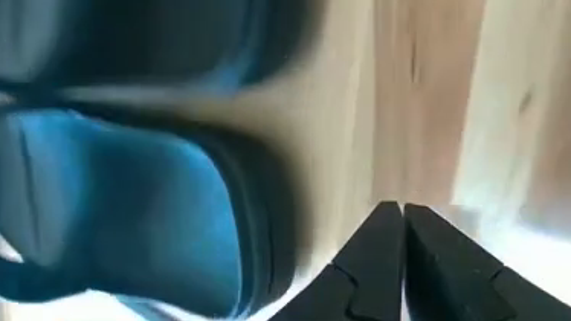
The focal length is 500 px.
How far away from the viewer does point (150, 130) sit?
21.6cm

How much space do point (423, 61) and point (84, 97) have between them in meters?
0.156

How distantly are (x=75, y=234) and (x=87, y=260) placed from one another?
1.4 centimetres

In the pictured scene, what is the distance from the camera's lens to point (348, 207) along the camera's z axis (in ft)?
0.622

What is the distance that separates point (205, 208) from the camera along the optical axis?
207 mm

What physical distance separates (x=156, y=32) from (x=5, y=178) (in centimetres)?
13.3

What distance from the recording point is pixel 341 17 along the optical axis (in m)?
0.178

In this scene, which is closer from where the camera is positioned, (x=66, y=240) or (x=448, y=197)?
(x=448, y=197)

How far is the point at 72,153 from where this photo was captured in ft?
0.812

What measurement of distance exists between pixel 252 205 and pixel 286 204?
0.058ft

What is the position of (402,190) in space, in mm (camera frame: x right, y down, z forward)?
(42, 11, 174)

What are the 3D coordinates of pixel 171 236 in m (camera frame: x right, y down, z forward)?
(-0.047, 0.032, 0.222)

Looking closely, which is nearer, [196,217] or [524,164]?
[524,164]

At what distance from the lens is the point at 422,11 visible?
0.521 feet

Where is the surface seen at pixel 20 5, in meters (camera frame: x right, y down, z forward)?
(-0.122, -0.073, 0.249)

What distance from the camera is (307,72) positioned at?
19.1 centimetres

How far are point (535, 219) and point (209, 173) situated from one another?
0.397 ft

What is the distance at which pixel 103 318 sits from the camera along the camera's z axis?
305 mm

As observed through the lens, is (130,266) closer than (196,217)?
No

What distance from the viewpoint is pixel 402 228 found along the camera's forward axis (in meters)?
0.088

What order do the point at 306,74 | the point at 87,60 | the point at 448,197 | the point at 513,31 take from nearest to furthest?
the point at 513,31 < the point at 448,197 < the point at 306,74 < the point at 87,60

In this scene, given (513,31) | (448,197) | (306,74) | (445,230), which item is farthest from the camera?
(306,74)

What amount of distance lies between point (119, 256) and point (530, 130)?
190 millimetres
